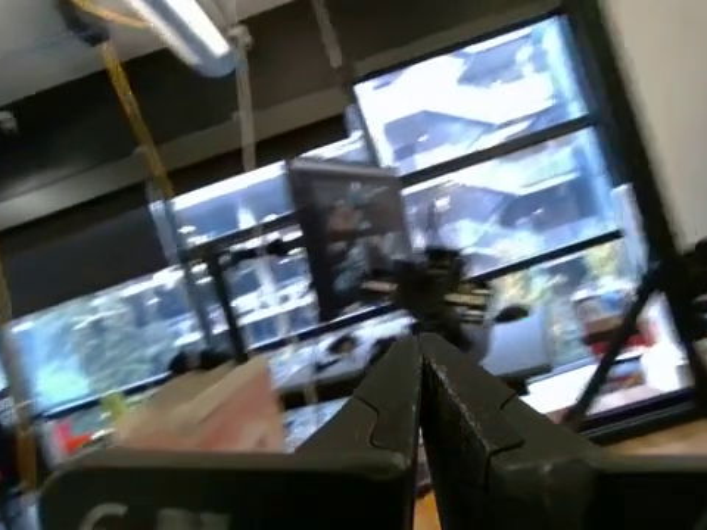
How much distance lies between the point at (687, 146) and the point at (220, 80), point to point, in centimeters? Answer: Roughly 308.0 cm.
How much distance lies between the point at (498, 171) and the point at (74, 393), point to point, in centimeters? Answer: Roughly 332.7 cm.
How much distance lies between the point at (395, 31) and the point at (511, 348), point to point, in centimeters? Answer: Roughly 266.8 cm.
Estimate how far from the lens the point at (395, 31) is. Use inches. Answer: It's 123.2 in away.
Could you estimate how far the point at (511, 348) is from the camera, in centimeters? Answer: About 110.1 cm.
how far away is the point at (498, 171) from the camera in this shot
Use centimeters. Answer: Roughly 329.2 cm from the viewpoint.
